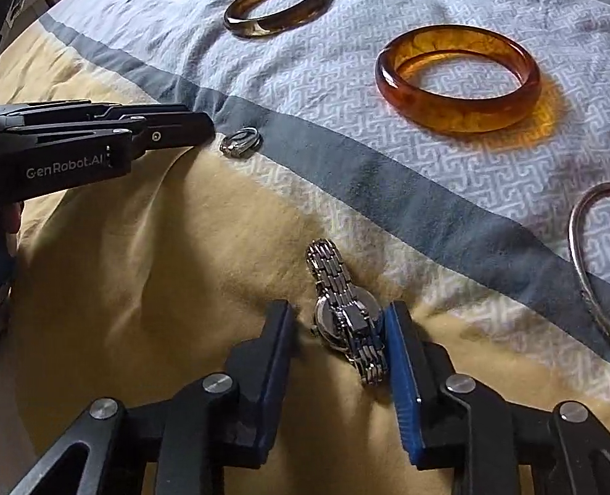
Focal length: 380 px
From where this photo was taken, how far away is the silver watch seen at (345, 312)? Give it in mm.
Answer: 111 millimetres
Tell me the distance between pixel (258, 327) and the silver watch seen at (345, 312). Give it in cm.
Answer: 2.9 centimetres
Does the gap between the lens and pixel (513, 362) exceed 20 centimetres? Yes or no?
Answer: No
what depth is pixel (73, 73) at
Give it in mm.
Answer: 295 millimetres
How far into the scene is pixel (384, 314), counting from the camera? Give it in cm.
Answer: 11.1 centimetres
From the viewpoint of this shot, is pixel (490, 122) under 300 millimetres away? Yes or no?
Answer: Yes
